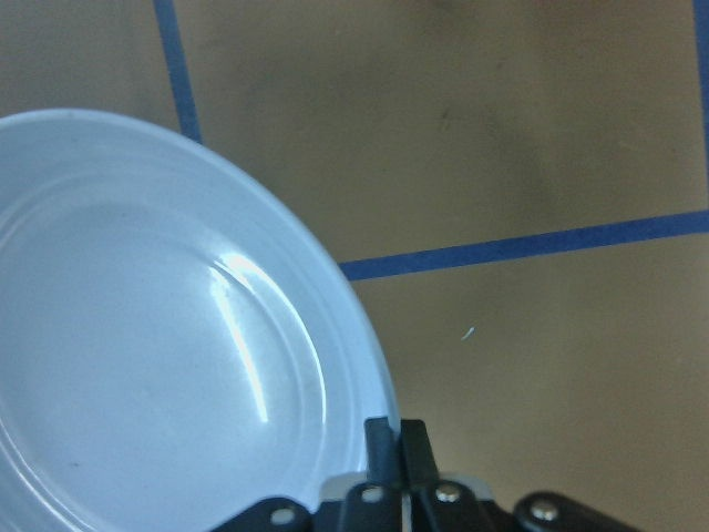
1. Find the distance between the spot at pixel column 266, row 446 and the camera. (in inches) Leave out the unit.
8.0
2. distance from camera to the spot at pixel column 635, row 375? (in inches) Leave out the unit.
9.5
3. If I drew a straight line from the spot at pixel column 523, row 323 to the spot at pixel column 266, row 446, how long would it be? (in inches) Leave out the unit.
5.1
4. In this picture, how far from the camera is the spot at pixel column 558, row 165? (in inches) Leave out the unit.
9.1
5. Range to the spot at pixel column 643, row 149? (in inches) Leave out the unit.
8.9
